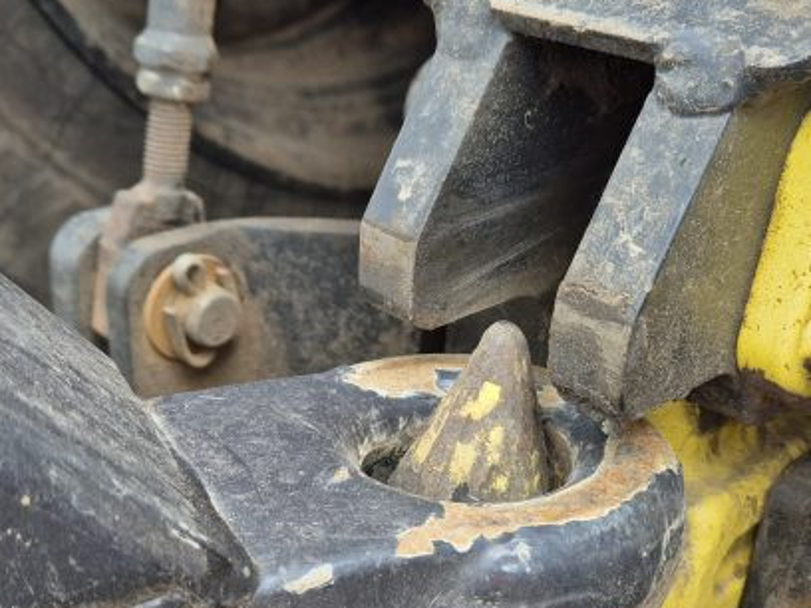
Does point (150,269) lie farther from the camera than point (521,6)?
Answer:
yes
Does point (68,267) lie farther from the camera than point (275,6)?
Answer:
no
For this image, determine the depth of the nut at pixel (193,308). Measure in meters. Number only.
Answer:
0.68
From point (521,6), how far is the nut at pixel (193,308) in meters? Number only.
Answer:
0.20
